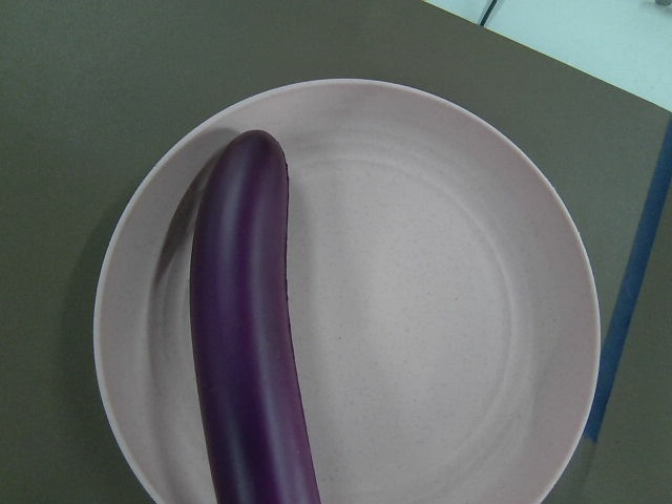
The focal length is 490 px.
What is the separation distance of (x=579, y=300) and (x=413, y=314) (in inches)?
3.17

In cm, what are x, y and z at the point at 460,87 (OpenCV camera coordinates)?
(7.1, -9.6, 28.1)

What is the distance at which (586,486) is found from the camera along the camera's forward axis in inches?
9.62

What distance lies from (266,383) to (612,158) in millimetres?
233

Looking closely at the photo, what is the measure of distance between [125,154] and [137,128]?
0.016 m

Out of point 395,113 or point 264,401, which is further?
point 395,113

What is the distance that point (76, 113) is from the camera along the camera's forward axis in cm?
25.9

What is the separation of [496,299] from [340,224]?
8.9 centimetres

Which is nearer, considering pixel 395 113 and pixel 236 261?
pixel 236 261

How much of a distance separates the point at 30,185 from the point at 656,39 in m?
0.493

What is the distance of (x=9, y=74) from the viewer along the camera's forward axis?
260mm

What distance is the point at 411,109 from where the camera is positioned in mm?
250

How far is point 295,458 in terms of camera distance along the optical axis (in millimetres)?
187

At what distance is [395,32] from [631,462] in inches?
10.49

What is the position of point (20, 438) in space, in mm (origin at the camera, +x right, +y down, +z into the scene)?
(-148, 86, 228)

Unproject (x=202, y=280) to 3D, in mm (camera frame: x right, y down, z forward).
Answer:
(-56, 11, 203)

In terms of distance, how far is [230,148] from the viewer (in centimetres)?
22.5

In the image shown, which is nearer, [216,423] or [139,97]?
[216,423]

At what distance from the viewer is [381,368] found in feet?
0.797

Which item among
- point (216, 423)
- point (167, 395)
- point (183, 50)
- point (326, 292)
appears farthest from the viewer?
point (183, 50)

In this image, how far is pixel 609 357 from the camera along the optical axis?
259 mm

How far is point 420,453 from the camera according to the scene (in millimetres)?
237

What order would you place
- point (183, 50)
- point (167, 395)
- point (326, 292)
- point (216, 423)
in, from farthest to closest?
point (183, 50) > point (326, 292) > point (167, 395) > point (216, 423)
